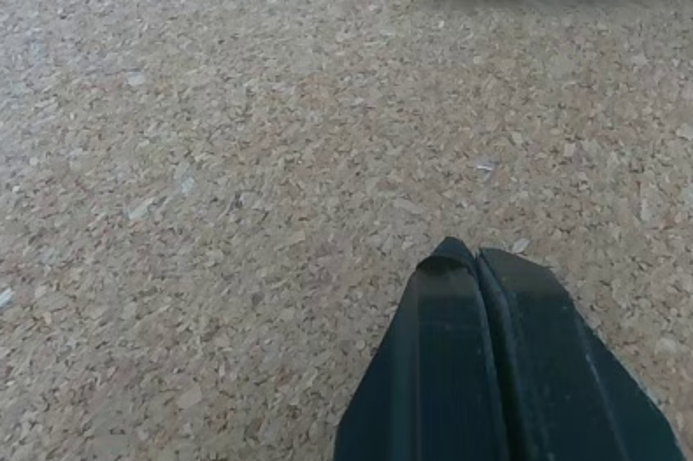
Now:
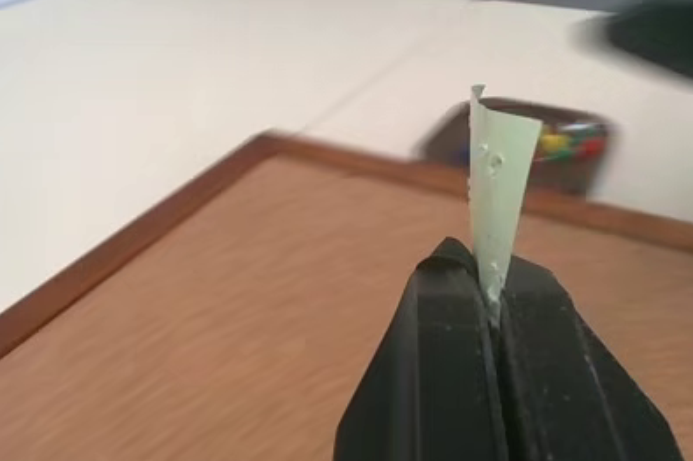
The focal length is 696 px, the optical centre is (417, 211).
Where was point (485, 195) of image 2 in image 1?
moved
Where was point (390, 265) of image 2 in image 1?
out of view
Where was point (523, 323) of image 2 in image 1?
on the gripper
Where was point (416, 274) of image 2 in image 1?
on the gripper
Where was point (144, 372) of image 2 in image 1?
out of view
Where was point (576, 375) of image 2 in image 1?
on the gripper
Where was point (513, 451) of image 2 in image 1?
on the gripper
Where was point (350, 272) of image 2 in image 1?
out of view
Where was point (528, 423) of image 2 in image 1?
on the gripper
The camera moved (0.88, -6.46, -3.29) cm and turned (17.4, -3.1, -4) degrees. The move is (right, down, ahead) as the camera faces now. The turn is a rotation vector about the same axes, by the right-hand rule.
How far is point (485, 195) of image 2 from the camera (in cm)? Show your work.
Match in image 1: it moved, so can't triangulate
Depth ~ 8.3 cm
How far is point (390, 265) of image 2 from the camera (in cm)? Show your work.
Match in image 1: out of view, so can't triangulate
Depth ~ 26.4 cm
